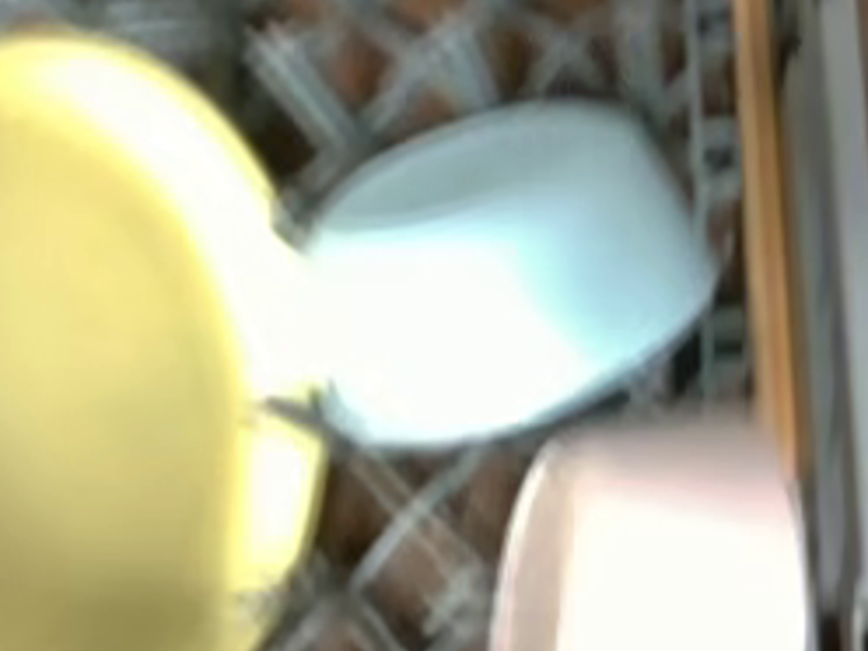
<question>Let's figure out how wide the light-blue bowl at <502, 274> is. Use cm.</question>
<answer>approximately 10.0 cm</answer>
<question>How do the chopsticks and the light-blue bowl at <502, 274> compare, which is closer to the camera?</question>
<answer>the light-blue bowl</answer>
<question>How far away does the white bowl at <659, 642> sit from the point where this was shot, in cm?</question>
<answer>approximately 24.4 cm</answer>
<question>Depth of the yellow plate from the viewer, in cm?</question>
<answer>approximately 30.1 cm</answer>
